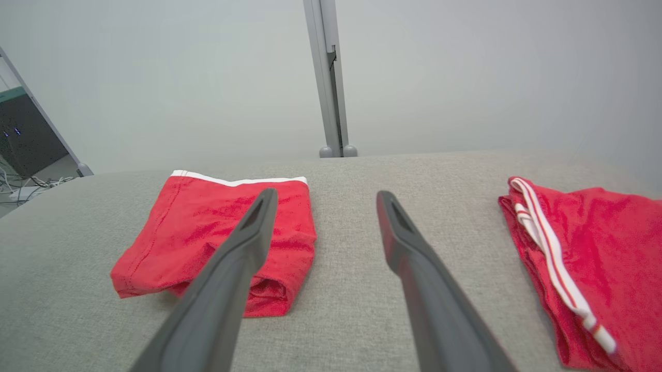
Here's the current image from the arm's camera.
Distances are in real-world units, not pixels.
direct distance point column 333, row 90–point column 546, row 42 = 472 millimeters
direct distance point column 469, row 267–point column 115, row 241 = 400 millimeters
direct distance point column 565, row 128–point column 291, row 48 = 688 millimeters
camera distance point column 565, row 128 minus point column 546, row 42 = 84 millimeters
deeper object, point column 115, row 241 vs point column 291, row 48 = Point column 291, row 48
point column 333, row 90 distance to camera = 663 millimeters
point column 469, row 267 distance to camera = 216 millimeters
estimated depth of point column 539, row 122 = 595 millimeters
